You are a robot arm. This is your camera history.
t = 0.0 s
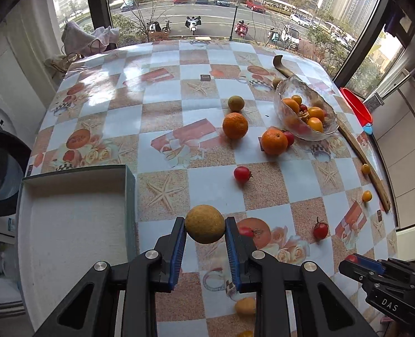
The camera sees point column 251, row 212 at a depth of 20.5 centimeters.
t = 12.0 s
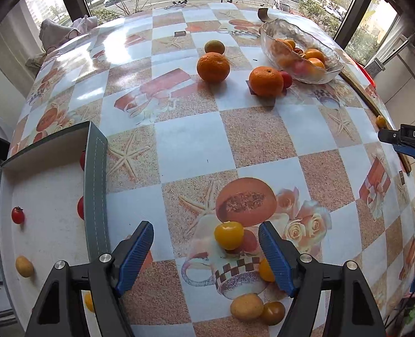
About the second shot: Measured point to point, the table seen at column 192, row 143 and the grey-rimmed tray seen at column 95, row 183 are 9.3 centimeters apart.
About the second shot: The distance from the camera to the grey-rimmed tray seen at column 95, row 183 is 12.0 centimeters.
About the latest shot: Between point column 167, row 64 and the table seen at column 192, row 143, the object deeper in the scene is point column 167, row 64.
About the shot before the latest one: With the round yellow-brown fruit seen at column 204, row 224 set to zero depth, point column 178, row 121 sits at 15.0 centimeters.
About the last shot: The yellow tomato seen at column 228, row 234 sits 11.5 centimeters from the camera.
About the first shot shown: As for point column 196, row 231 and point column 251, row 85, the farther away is point column 251, row 85.
